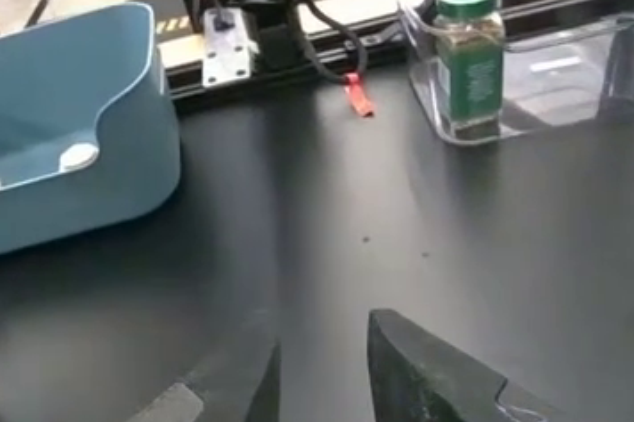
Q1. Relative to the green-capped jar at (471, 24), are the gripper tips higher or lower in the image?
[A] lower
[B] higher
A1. A

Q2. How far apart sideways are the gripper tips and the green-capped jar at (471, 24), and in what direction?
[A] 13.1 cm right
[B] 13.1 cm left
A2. A

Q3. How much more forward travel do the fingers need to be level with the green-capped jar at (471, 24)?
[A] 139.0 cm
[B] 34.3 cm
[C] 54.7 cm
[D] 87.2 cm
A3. B

